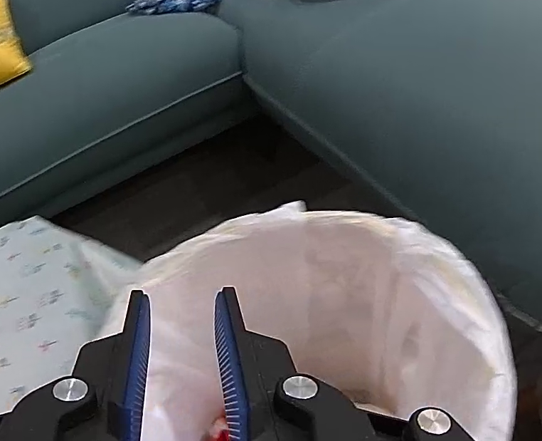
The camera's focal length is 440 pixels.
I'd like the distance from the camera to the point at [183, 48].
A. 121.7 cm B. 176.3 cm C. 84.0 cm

C

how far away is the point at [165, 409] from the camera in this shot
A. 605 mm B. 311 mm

B

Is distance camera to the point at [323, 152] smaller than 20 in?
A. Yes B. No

B

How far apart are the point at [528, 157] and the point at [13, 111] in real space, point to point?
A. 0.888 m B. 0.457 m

A

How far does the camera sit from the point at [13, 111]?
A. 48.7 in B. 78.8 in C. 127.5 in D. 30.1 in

D

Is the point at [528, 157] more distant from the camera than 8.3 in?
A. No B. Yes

B

